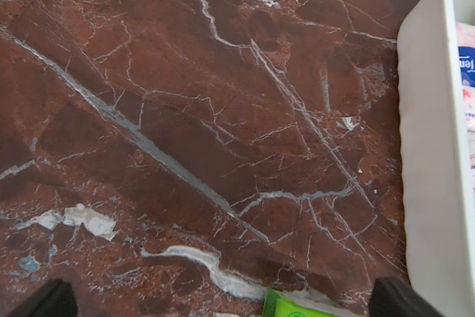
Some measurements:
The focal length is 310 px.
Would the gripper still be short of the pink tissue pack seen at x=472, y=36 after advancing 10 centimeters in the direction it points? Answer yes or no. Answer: Yes.
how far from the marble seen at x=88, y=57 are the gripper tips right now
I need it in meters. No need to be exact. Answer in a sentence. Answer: The gap between the jaw tips and the marble seen at x=88, y=57 is about 0.17 meters.
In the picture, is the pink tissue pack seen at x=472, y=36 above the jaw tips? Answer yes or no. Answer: Yes.
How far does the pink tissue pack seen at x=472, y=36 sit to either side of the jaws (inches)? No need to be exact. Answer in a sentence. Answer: Taken left-right from the claw, the pink tissue pack seen at x=472, y=36 is located 7 inches right.
